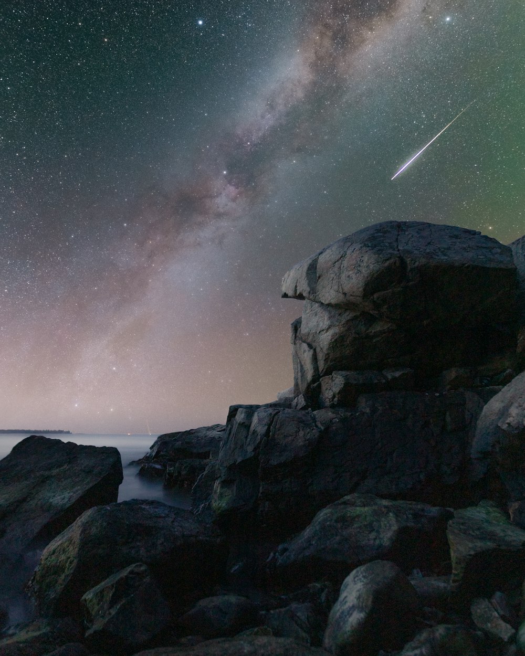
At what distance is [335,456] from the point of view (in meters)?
10.6

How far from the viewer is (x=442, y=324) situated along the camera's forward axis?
11414 millimetres

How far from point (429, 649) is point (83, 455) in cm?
1267

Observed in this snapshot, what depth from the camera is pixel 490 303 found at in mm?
10812

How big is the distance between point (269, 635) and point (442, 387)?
931 cm

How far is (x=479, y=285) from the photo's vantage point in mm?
10578

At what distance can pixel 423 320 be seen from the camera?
11367 mm

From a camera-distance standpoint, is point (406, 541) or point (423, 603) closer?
point (423, 603)

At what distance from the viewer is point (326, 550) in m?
7.37

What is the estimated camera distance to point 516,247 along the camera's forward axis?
1177 cm

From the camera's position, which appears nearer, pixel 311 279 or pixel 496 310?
pixel 496 310

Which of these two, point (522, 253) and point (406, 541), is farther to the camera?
point (522, 253)

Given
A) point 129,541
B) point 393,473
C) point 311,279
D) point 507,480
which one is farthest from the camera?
point 311,279

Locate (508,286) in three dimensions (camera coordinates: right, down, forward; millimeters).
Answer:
(7822, -1327, 10500)

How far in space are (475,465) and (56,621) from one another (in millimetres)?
10568

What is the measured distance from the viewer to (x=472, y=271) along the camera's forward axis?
10422 millimetres

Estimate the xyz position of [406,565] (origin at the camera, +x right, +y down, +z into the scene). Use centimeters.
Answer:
(307, 506, 703)

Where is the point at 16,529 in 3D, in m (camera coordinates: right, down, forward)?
(-7.14, 5.86, 9.59)

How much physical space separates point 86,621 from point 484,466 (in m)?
9.96

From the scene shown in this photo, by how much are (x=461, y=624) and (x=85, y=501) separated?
415 inches

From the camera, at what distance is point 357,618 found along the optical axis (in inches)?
187

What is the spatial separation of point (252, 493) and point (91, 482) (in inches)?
216

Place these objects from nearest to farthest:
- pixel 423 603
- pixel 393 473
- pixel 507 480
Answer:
pixel 423 603, pixel 507 480, pixel 393 473
